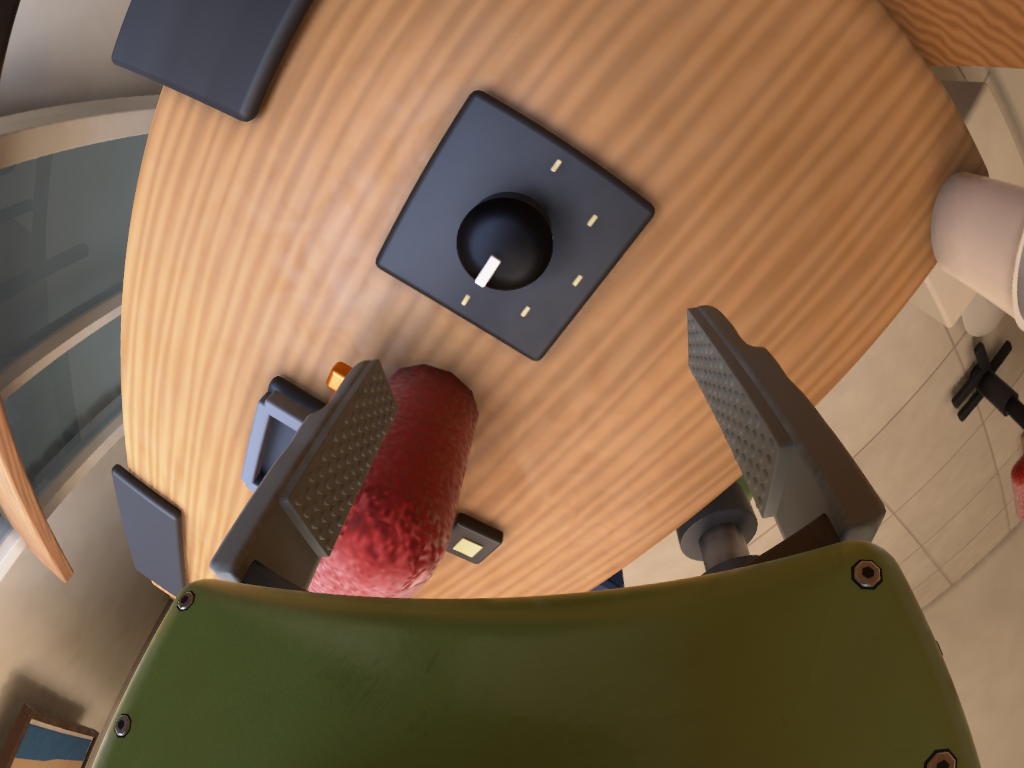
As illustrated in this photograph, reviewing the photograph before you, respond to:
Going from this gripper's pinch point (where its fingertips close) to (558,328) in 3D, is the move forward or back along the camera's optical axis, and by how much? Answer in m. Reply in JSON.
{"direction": "forward", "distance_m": 0.133}

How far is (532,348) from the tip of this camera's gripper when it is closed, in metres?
0.14

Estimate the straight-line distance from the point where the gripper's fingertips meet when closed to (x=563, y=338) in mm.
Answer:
154

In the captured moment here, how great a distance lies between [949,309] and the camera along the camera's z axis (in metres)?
0.68

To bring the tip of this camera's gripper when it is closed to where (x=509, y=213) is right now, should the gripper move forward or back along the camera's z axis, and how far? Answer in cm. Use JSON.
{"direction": "forward", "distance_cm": 6.6}

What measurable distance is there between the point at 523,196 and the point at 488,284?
0.176 feet

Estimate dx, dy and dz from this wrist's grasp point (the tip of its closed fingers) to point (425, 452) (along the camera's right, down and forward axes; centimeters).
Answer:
(-5.6, 4.6, 9.7)

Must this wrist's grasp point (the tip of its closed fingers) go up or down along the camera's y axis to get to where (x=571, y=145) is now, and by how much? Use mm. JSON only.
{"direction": "up", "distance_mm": 128}

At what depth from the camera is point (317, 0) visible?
0.595 feet

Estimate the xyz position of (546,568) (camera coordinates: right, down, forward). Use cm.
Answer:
(3.6, 19.4, 43.3)

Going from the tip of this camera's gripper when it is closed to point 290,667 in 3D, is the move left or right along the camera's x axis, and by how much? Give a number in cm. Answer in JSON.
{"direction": "left", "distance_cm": 3.4}

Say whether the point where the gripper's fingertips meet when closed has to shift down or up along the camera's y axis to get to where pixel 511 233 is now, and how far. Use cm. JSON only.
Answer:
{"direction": "up", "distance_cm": 7.0}

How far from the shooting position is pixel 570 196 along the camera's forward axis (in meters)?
0.23

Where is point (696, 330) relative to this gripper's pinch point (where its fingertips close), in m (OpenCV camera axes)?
(0.049, -0.009, -0.022)

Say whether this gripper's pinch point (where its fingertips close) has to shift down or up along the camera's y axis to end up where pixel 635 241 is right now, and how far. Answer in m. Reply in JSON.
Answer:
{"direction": "up", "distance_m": 0.081}

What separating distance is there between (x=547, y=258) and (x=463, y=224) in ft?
0.16

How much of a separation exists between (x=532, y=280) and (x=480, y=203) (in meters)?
0.05

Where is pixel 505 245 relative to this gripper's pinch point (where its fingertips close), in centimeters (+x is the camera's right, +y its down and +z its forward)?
(-1.0, -6.4, 7.4)

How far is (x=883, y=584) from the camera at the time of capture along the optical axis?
1.27 inches

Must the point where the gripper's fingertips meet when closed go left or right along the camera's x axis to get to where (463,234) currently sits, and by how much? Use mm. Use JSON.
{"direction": "left", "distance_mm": 32}
